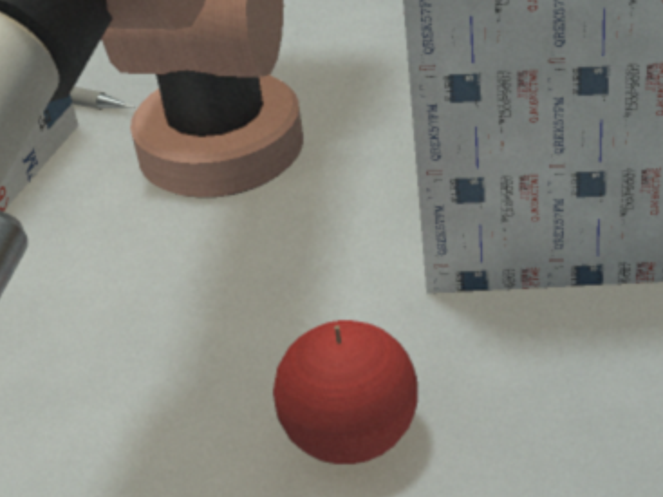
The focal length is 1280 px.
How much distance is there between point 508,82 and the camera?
661 mm

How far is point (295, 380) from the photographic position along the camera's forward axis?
62.9cm

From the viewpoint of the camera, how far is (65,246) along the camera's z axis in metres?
0.829

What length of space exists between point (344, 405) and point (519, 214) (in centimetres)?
16.8

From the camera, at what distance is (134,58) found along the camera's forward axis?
0.811m

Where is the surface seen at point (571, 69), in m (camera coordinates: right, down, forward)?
(0.124, -0.092, 0.654)

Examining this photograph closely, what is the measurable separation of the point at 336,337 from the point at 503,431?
108 millimetres

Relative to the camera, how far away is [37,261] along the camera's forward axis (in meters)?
0.821

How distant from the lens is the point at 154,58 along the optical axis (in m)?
0.807

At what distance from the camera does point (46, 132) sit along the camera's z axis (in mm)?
900

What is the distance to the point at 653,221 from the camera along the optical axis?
0.713 m

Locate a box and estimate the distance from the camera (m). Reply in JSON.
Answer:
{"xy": [598, 20], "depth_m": 0.636}

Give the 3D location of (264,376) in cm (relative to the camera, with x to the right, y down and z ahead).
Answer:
(-3.7, 7.1, 71.7)
